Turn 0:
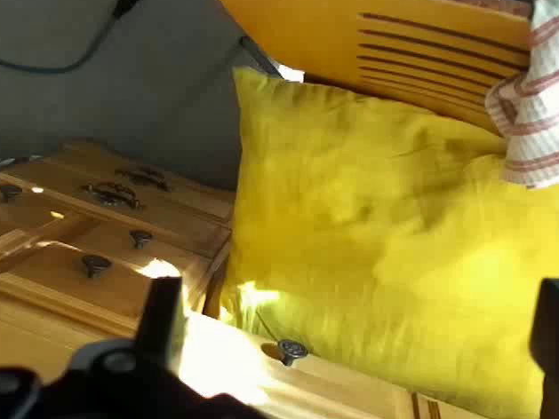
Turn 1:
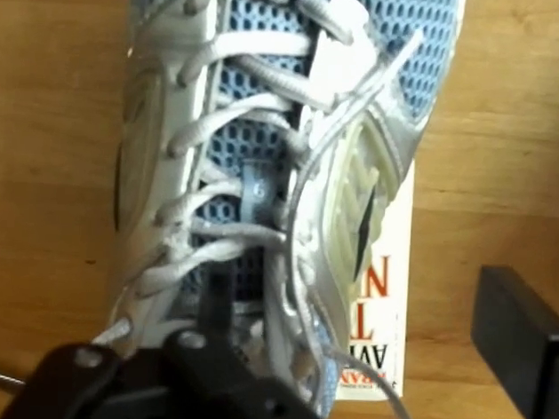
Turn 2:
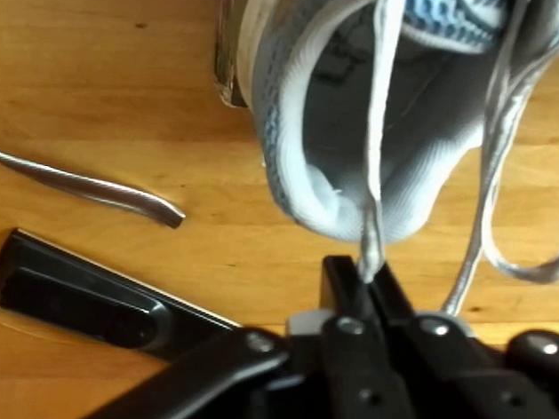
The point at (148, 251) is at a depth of 41.4 cm.
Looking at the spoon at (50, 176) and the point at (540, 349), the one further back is the spoon at (50, 176).
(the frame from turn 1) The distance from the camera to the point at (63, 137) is 30.5 cm.
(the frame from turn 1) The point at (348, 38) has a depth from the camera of 16.6 cm.
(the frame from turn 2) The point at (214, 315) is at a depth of 43.9 cm.
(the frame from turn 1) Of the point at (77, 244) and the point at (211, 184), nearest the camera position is the point at (211, 184).
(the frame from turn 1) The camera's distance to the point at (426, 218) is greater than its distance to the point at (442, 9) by 14.4 cm.
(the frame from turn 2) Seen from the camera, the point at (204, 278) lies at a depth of 43.6 cm.
